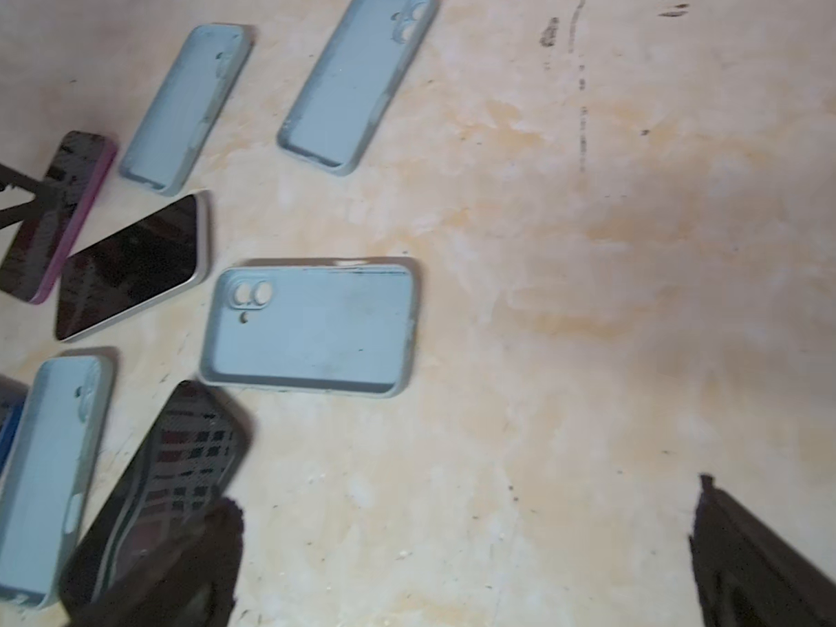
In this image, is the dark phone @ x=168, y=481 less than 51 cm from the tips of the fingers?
yes
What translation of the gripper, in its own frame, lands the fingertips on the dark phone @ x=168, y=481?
18.2 cm to the left, then 15.0 cm down, then 13.9 cm forward
